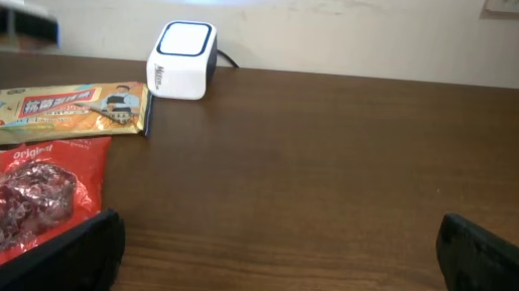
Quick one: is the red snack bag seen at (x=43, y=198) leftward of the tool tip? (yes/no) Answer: yes
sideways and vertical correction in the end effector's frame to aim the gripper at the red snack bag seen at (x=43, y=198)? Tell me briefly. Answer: It's 194 mm to the left and 107 mm down.
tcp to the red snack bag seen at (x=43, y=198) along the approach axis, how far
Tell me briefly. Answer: Close to 138 mm.
